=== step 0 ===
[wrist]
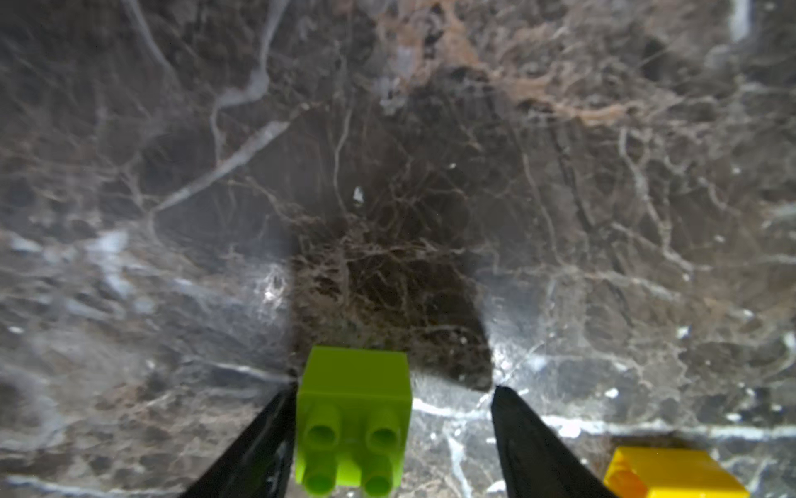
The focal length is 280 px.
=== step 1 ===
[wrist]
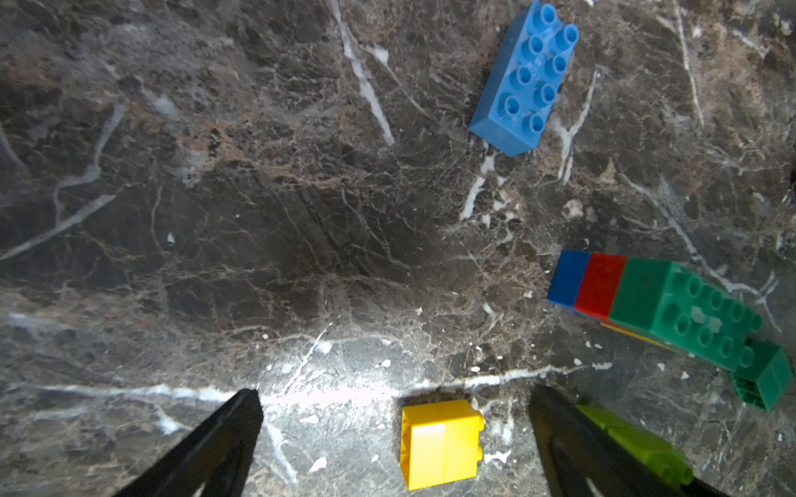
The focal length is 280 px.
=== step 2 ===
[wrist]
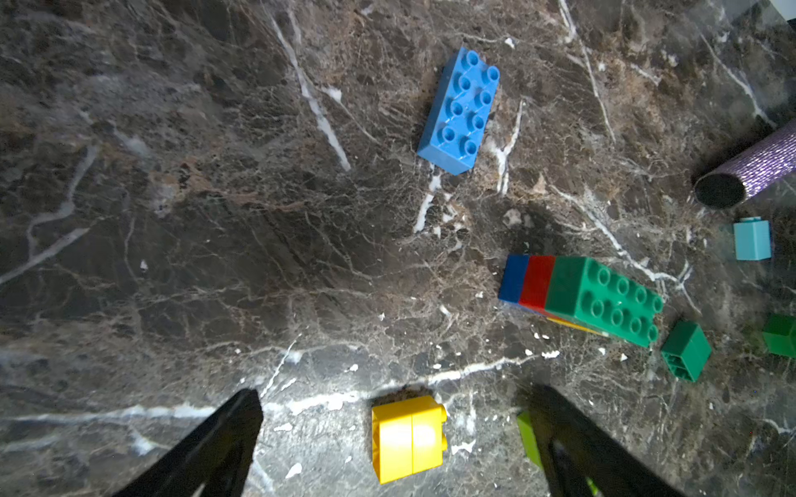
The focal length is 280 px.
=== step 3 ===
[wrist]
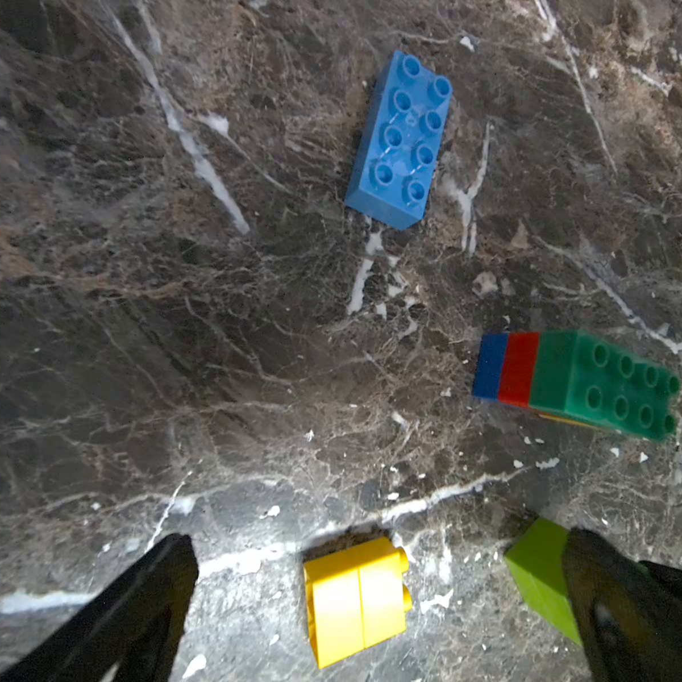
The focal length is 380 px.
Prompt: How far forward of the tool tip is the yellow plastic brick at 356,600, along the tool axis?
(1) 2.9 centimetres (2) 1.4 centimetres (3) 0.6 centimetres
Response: (1)

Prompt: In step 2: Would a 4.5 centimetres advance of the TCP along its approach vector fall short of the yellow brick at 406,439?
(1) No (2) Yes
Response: (1)

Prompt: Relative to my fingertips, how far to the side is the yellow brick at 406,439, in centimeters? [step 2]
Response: Right 0.9 centimetres

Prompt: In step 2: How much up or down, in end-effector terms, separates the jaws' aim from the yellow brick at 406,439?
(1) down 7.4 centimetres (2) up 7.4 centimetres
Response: (1)

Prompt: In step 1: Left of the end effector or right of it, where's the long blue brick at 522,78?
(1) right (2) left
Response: (1)

